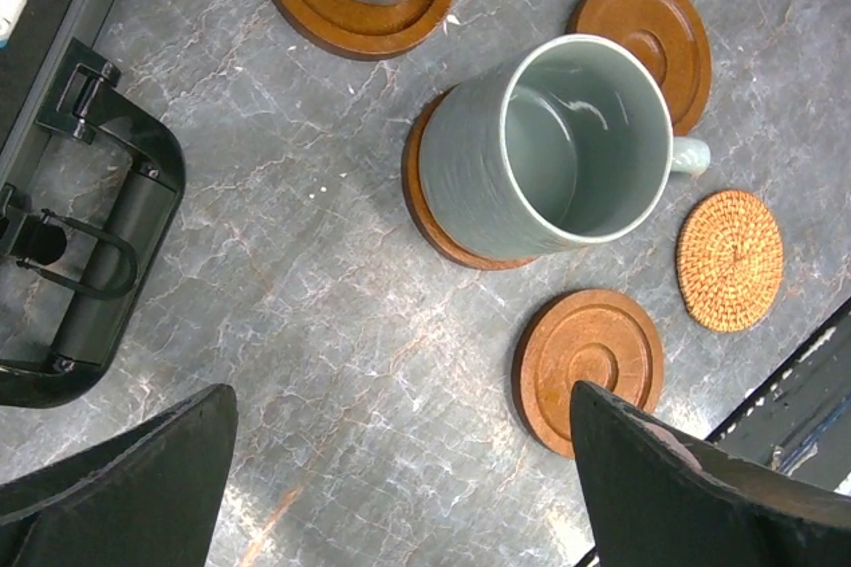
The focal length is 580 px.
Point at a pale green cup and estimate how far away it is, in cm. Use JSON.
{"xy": [550, 156], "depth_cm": 34.2}
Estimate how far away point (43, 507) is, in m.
0.074
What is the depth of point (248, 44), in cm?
29.3
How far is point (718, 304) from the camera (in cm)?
40.4
